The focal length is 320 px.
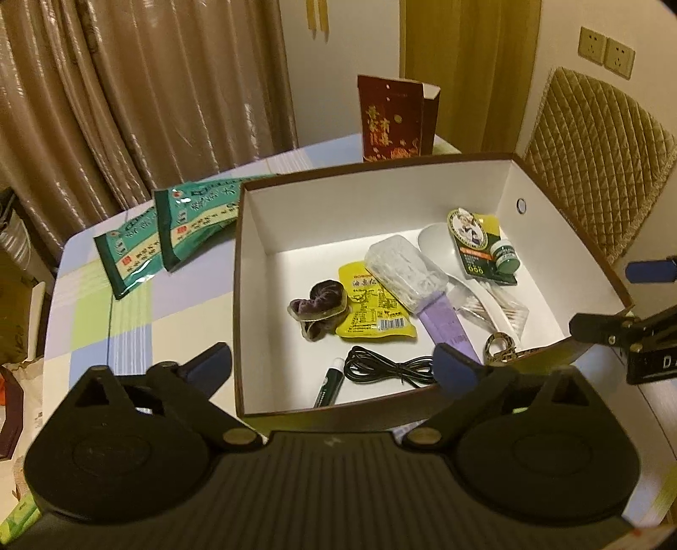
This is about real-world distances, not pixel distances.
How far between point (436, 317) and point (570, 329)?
0.536ft

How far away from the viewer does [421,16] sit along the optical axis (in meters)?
0.456

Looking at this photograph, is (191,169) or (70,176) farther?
(191,169)

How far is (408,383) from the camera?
281 mm

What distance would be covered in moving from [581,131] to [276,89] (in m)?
1.181

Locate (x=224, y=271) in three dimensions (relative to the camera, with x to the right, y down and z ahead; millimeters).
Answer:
(-141, 3, 394)

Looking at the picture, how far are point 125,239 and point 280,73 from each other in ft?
3.596

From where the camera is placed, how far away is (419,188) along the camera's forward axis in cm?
35.9

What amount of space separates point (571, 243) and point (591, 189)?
1.863ft

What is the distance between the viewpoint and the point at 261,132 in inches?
52.18

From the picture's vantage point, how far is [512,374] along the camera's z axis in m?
0.082

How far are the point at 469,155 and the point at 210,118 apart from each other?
3.933 ft

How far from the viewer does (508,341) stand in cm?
27.1

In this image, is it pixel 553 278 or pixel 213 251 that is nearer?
pixel 553 278

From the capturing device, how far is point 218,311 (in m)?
0.355

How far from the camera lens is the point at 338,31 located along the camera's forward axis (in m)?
0.667

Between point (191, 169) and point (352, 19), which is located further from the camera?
point (191, 169)

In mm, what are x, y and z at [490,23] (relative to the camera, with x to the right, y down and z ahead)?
(374, -585, 506)

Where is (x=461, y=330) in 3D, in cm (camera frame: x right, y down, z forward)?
(12.9, 6.1, 29.4)

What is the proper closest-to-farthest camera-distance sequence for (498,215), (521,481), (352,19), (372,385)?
(521,481) → (372,385) → (498,215) → (352,19)

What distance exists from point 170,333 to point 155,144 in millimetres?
1165

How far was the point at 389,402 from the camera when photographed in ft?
0.585

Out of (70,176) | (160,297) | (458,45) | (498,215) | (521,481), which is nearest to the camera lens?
(521,481)
